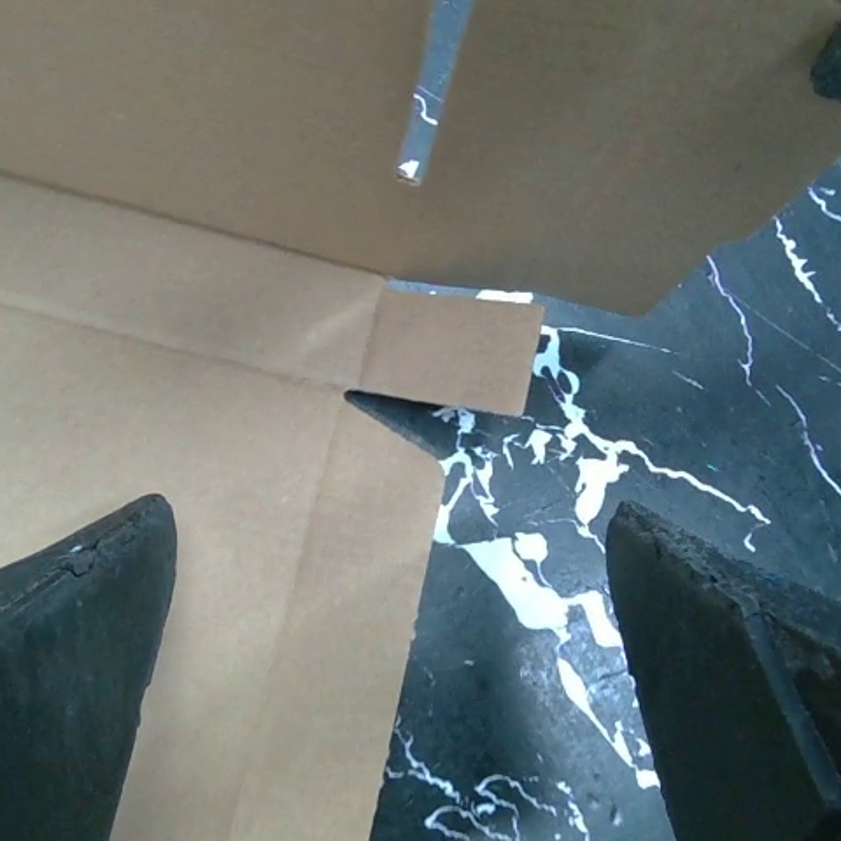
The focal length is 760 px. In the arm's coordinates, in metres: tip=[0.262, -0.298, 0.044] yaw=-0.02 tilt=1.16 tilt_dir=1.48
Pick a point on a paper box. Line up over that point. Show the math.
Paper box: at (51, 218)
Where the gripper would land: (370, 536)
Offset right in the image ≈ -0.078 m
Offset up in the image ≈ 0.073 m
Image right, in the arm's axes = (cos(yaw), sin(yaw)) = (cos(-0.02), sin(-0.02)) = (1.000, -0.020)
Image up, in the arm's axes = (-sin(yaw), cos(yaw)) = (0.020, 1.000)
Move = offset right × image right + offset up × image up = -0.078 × (1.000, -0.020) + 0.073 × (0.020, 1.000) = (-0.077, 0.075) m
Target = tip + move = (0.262, -0.298) + (-0.077, 0.075) = (0.185, -0.223) m
Length of the move = √((-0.077)² + 0.075²) = 0.107 m
Lined up before the move (within 0.02 m)? 0.107 ≥ 0.02, so no
